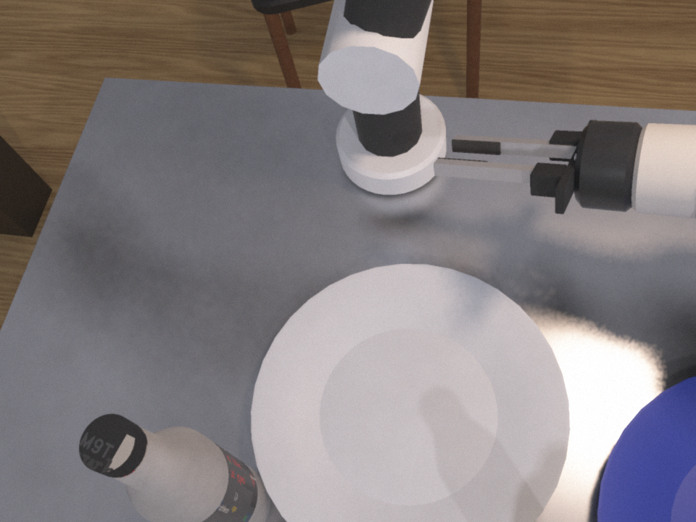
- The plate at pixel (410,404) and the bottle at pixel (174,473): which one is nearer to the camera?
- The bottle.
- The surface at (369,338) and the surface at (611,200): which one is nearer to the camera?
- The surface at (611,200).
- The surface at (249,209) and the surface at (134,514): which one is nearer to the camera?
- The surface at (134,514).
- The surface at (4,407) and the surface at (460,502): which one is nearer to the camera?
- The surface at (460,502).
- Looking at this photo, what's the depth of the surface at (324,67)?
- 53.8 cm.
